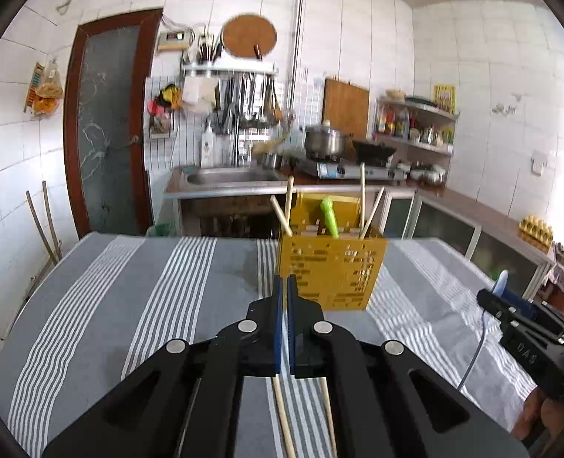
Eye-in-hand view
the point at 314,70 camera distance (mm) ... 1323
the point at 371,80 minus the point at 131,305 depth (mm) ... 1220
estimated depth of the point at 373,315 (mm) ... 327
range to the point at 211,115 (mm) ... 1207
